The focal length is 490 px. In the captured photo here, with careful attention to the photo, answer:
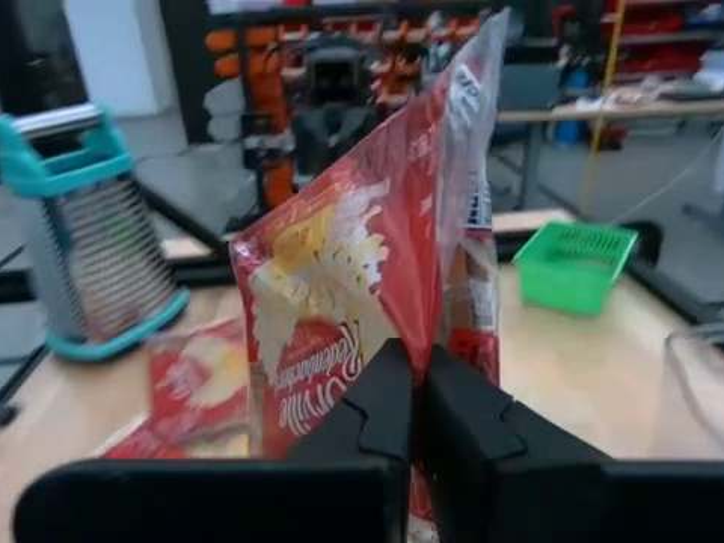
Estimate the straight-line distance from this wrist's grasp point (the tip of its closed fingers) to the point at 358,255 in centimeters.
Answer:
2.6

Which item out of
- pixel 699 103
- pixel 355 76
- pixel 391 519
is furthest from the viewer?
pixel 699 103

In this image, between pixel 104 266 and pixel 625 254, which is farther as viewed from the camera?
pixel 625 254

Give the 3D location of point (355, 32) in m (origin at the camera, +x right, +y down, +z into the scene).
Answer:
(-0.029, -1.023, 2.077)

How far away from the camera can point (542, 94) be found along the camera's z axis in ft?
6.605

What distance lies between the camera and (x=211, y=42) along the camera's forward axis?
91.99 inches

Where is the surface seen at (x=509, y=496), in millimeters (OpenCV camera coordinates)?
(16, 25, 53)

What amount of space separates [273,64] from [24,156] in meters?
2.059

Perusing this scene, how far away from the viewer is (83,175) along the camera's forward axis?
468 mm

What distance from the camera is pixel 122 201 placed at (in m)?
0.518

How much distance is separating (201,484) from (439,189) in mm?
81

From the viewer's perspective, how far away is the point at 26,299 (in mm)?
663

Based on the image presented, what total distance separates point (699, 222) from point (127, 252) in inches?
119.14

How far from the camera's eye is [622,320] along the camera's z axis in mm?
552

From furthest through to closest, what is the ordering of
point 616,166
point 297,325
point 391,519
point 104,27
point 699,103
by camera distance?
point 104,27
point 616,166
point 699,103
point 297,325
point 391,519

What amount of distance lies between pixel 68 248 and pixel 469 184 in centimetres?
49.2

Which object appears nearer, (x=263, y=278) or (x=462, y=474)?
(x=462, y=474)

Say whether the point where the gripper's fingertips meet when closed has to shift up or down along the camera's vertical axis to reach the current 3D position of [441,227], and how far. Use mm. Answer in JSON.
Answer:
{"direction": "up", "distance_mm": 28}

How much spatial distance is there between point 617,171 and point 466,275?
12.445ft

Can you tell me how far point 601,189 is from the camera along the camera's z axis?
3109mm

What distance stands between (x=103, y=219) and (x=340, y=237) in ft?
1.519

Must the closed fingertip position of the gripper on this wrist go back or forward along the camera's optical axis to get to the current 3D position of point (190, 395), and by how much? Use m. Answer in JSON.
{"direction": "forward", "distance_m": 0.345}

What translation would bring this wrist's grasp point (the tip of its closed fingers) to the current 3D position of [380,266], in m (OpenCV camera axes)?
(-0.006, -0.020, 0.001)

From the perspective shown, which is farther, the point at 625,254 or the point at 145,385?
the point at 625,254

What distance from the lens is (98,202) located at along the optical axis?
492mm

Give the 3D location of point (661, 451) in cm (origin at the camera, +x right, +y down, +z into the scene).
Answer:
(24.0, 14.4, 38.7)

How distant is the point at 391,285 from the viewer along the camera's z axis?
0.351 feet
